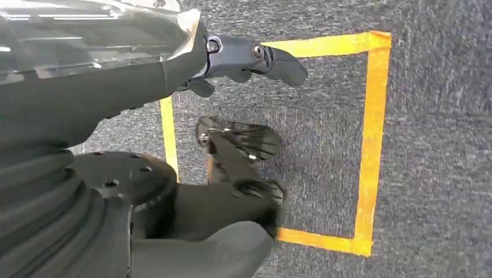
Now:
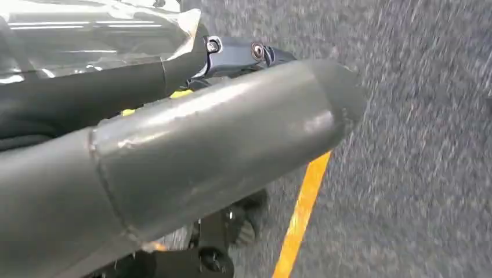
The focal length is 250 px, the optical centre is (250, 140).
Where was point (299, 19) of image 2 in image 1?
out of view
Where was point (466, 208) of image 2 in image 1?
out of view
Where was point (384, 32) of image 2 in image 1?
out of view
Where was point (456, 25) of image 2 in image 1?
out of view
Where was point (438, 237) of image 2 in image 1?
out of view
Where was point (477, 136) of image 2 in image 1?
out of view
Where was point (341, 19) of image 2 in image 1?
out of view
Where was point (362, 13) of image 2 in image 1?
out of view
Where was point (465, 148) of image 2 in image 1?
out of view
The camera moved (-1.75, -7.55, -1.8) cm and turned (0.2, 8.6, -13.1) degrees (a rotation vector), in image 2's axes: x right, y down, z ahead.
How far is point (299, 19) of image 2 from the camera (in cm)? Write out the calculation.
Same point in image 1: out of view, so can't triangulate
Depth ~ 44.5 cm
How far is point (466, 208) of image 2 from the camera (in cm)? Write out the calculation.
Same point in image 1: out of view, so can't triangulate
Depth ~ 45.5 cm
